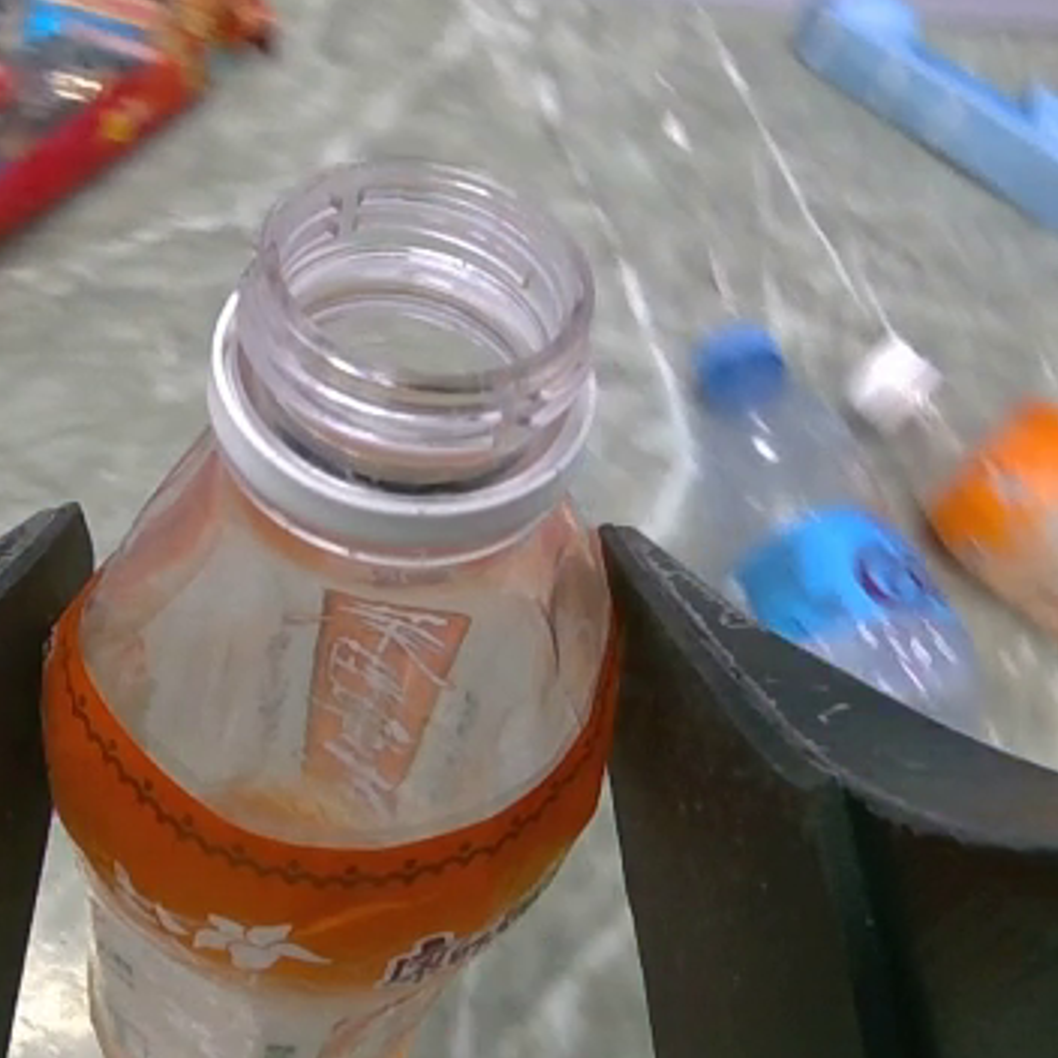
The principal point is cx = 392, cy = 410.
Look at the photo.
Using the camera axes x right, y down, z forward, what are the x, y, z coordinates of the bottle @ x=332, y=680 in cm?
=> (-0.5, 2.3, 10.2)
